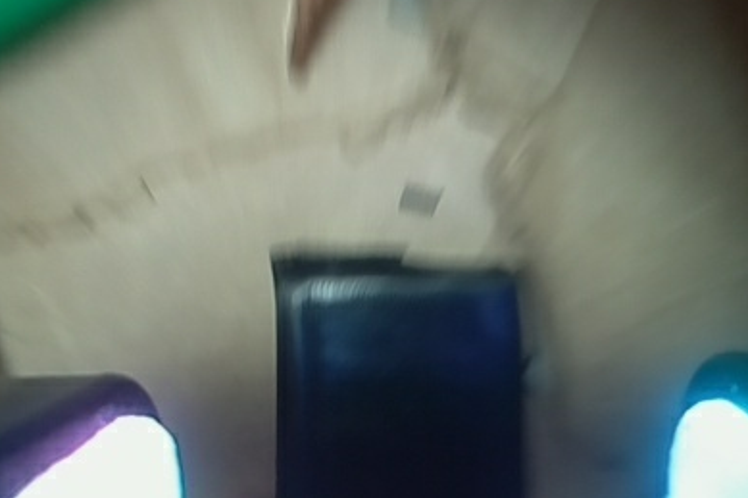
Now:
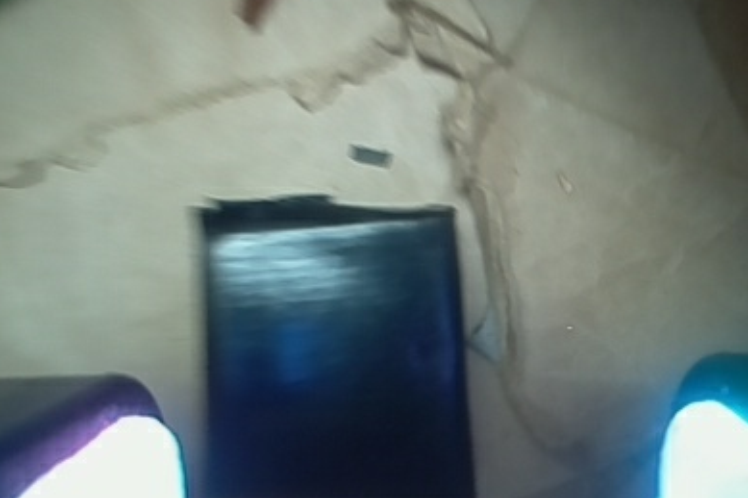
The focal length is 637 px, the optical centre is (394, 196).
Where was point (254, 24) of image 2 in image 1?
[301, 72]
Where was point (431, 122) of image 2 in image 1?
[478, 167]
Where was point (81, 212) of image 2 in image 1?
[135, 260]
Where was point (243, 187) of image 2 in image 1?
[294, 231]
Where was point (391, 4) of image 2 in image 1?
[436, 56]
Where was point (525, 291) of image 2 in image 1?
[571, 330]
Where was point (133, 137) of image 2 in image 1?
[184, 185]
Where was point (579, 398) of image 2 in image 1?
[624, 431]
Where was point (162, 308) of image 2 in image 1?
[219, 353]
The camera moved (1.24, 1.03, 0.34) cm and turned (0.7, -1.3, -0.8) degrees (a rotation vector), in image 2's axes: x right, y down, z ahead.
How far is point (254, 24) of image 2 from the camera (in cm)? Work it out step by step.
Same point in image 1: (301, 72)
Lens distortion: small
With the camera's turn undone = (301, 72) rotated by (-0.7, 1.3, 0.8) degrees = (318, 79)
Shift in x = 318 - 254 = 64 px
Pixels from centre = 318 - 394 = -76 px
Depth = (focal length * move right - pixels from centre * move ahead) / shift = (637 * 1.24 - (-76) * 0.34) / 64 = (789.88 - (-25.84)) / 64 = 815.72 / 64 = 12.7 cm
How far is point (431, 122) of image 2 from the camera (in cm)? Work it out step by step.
Same point in image 1: (478, 167)
Lens distortion: small
With the camera's turn undone = (478, 167) rotated by (-0.7, 1.3, 0.8) degrees = (493, 176)
Shift in x = 493 - 431 = 62 px
Pixels from centre = 493 - 394 = 99 px
Depth = (focal length * move right - pixels from centre * move ahead) / shift = (637 * 1.24 - 99 * 0.34) / 62 = (789.88 - 33.66) / 62 = 756.22 / 62 = 12.2 cm
